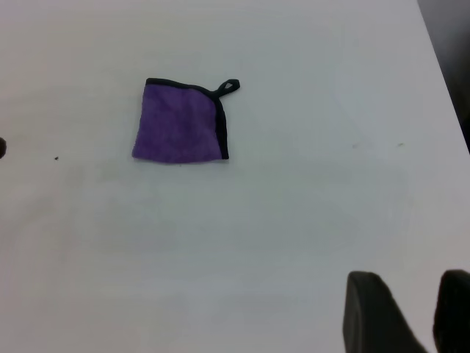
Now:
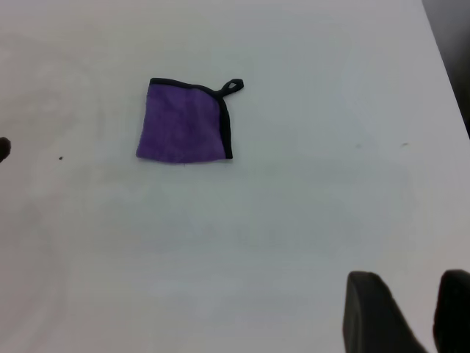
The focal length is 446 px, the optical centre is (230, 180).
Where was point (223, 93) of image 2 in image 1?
[219, 93]
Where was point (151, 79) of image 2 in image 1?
[147, 79]
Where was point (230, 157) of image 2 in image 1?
[227, 157]
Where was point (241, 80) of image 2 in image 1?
[237, 80]
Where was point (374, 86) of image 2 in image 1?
[370, 86]
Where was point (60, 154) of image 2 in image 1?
[55, 154]
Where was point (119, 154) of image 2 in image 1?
[115, 154]
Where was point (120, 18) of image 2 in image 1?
[117, 19]
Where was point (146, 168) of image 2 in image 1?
[142, 169]
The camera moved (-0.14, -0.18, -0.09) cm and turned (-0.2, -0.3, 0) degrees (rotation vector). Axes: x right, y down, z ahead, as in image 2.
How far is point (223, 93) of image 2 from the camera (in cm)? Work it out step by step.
Same point in image 1: (219, 93)
Lens distortion: small
With the camera's turn undone = (219, 93) rotated by (0.2, 0.3, 0) degrees = (221, 91)
Disparity in x = 221 - 223 = -2 px, too small to triangulate
Depth by eye: about 61.4 cm
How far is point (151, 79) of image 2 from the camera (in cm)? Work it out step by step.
Same point in image 1: (147, 79)
Lens distortion: small
With the camera's turn undone = (147, 79) rotated by (0.2, 0.3, 0) degrees = (149, 77)
Disparity in x = 149 - 151 = -2 px, too small to triangulate
Depth by eye: about 62.0 cm
